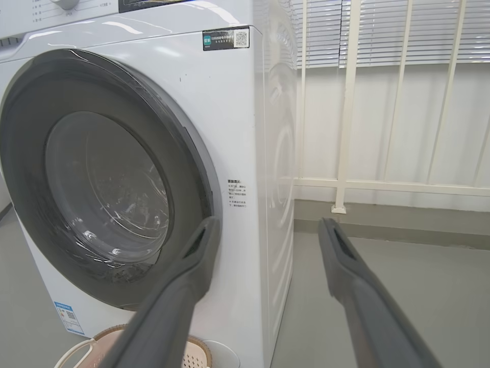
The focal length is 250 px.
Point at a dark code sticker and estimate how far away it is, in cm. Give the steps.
Location: (226, 38)
Endpoints: (202, 40), (249, 37)
Size in pixels = √((249 - 202)² + (40 - 37)²) = 47 px
Physical size ≈ 6.3 cm
Distance = focal length × physical size / size in pixels = 250 × 6.3 / 47 = 33.5 cm
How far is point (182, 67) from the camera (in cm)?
34.8
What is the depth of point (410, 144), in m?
1.208
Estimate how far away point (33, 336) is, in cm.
72.0
